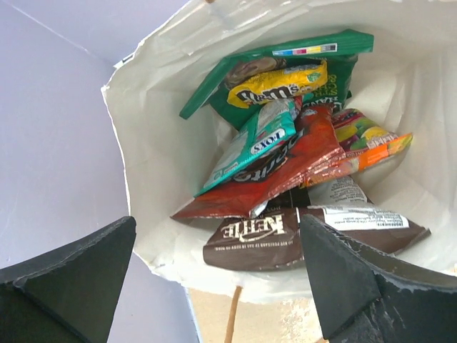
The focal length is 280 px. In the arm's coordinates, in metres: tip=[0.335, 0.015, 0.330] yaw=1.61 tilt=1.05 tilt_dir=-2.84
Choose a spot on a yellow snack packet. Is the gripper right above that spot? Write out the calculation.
Yellow snack packet: pixel (294, 81)
Spot straight below the gripper: (267, 220)
Offset right in the image: about 0.015 m
Offset up in the image: about 0.157 m
Image right, in the arm's axes = (cos(yaw), sin(yaw)) = (cos(1.61), sin(1.61)) = (-0.039, 0.999)
Image up, in the arm's axes = (-sin(yaw), cos(yaw)) = (-0.999, -0.039)
Move = offset right * image right + offset up * image up = 0.015 * (-0.039, 0.999) + 0.157 * (-0.999, -0.039) = (-0.157, 0.009) m
New position = tip + move = (0.335, 0.015) + (-0.157, 0.009) = (0.178, 0.024) m
Distance to move = sqrt((-0.157)^2 + 0.009^2) = 0.157 m
Lined up (within 0.02 m)? 0.157 >= 0.02, so no
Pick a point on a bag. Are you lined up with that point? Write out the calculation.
Bag: pixel (403, 85)
Spot straight below the gripper: (267, 220)
Offset right in the image: about 0.140 m
Offset up in the image: about 0.171 m
Image right, in the arm's axes = (cos(yaw), sin(yaw)) = (cos(1.61), sin(1.61)) = (-0.039, 0.999)
Image up, in the arm's axes = (-sin(yaw), cos(yaw)) = (-0.999, -0.039)
Move = offset right * image right + offset up * image up = 0.140 * (-0.039, 0.999) + 0.171 * (-0.999, -0.039) = (-0.176, 0.133) m
New position = tip + move = (0.335, 0.015) + (-0.176, 0.133) = (0.159, 0.148) m
Distance to move = sqrt((-0.176)^2 + 0.133^2) = 0.221 m
Lined up (within 0.02 m)? 0.221 >= 0.02, so no
